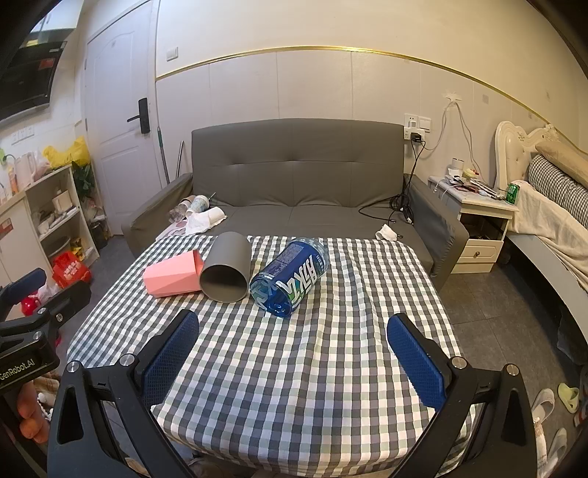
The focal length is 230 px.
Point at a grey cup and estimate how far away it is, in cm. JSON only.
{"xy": [225, 273], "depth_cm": 34.5}
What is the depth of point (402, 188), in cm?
105.5
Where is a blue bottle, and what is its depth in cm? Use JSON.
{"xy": [278, 288], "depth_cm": 25.9}
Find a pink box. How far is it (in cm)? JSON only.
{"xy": [174, 276], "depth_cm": 29.9}
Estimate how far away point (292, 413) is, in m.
0.178
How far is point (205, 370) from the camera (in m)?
0.220
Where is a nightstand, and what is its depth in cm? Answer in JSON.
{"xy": [487, 243], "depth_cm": 93.1}
